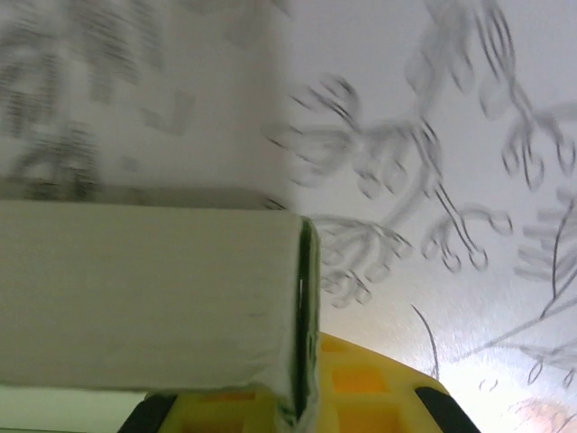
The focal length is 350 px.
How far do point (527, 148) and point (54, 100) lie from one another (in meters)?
0.094

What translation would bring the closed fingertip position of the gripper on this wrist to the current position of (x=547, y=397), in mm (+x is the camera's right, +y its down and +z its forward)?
(68, 13, 0)

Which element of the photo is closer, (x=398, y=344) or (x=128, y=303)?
(x=128, y=303)

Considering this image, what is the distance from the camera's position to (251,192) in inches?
3.03

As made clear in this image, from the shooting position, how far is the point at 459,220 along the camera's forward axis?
0.237 ft

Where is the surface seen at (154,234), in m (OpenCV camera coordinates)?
(-0.029, 0.004, 0.074)

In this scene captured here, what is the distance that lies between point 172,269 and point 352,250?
39 mm

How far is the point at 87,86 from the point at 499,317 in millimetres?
105

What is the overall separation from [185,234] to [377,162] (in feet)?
0.138

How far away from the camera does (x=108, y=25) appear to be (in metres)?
0.064

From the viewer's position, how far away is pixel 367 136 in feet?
0.220

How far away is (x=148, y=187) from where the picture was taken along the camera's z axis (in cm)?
8.1

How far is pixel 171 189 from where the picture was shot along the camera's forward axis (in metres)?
0.080

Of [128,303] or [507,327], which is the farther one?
[507,327]

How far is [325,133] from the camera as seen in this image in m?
0.068

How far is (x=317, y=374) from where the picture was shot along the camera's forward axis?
0.067m

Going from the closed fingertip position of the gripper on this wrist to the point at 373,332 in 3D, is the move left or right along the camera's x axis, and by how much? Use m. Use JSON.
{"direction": "right", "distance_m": 0.020}

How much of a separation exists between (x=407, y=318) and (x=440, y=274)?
0.015 metres

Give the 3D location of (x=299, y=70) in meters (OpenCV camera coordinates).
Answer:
(0.002, -0.026, 0.063)

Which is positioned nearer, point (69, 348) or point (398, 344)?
point (69, 348)

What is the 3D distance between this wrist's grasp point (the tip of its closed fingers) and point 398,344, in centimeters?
2.7

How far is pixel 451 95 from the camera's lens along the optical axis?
61 millimetres

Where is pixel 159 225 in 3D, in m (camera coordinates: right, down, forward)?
(-0.028, 0.002, 0.076)

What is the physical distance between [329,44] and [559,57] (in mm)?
37
